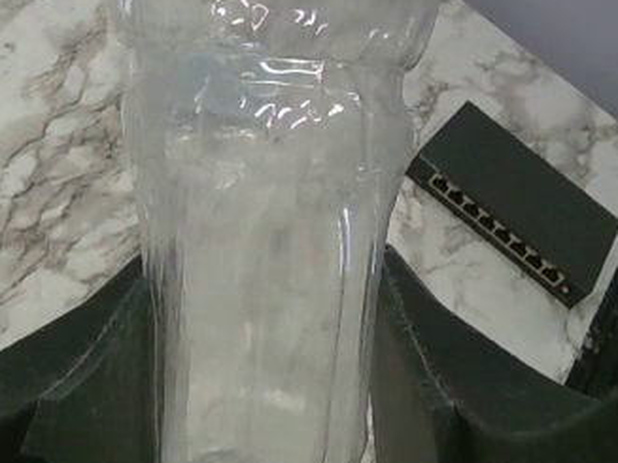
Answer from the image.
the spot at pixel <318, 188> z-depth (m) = 0.111
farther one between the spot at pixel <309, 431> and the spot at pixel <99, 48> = spot at pixel <99, 48>
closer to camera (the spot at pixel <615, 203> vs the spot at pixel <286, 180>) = spot at pixel <286, 180>
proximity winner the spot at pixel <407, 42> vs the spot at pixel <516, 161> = spot at pixel <407, 42>
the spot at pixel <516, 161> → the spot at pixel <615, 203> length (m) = 0.130
